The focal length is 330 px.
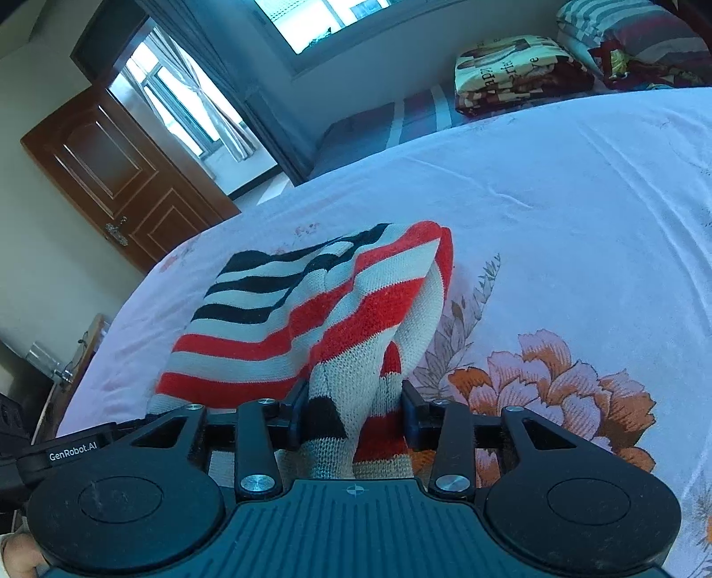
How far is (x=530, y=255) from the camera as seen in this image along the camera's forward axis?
0.184 metres

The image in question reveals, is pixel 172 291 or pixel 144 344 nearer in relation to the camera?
pixel 144 344

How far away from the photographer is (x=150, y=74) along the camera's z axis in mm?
2711

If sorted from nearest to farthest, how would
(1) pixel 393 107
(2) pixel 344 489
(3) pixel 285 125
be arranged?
(2) pixel 344 489 < (1) pixel 393 107 < (3) pixel 285 125

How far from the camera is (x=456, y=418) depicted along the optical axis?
84mm

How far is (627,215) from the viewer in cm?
16.0

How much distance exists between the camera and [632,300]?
12.9cm

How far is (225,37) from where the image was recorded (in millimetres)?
1239

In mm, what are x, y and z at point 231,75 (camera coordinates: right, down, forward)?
(-663, -1245, 1367)

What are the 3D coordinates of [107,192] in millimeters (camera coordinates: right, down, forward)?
(-1607, -747, 1607)

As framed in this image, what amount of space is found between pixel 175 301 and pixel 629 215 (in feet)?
1.809

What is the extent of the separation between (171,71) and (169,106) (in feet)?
1.708

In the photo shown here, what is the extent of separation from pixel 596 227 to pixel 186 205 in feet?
8.172

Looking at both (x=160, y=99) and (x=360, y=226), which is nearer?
(x=360, y=226)

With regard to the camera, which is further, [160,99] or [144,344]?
[160,99]

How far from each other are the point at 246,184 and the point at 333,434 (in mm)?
4046

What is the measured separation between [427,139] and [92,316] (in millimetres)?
2100

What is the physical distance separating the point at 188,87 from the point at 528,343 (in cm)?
420.2

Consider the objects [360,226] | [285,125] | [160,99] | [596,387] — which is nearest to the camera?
[596,387]

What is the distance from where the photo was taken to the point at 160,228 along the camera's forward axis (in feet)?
6.371

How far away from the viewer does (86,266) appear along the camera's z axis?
156.8 cm

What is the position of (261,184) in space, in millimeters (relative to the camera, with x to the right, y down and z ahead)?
(-1089, -1438, 3579)

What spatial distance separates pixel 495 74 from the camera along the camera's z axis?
2.673 feet
